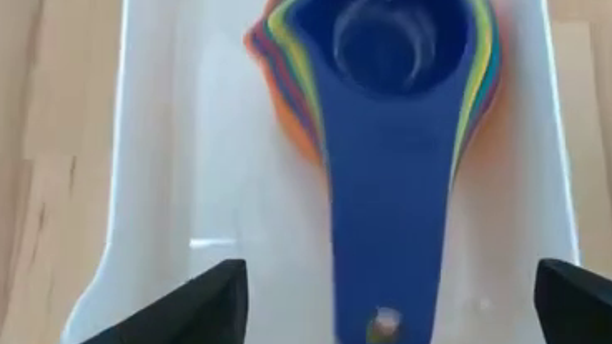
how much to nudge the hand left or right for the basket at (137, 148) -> Left 103 millimetres.
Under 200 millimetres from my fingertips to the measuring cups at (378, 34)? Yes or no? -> Yes.
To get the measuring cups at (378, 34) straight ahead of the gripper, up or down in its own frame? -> Up.
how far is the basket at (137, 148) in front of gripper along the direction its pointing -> Roughly 130 millimetres.
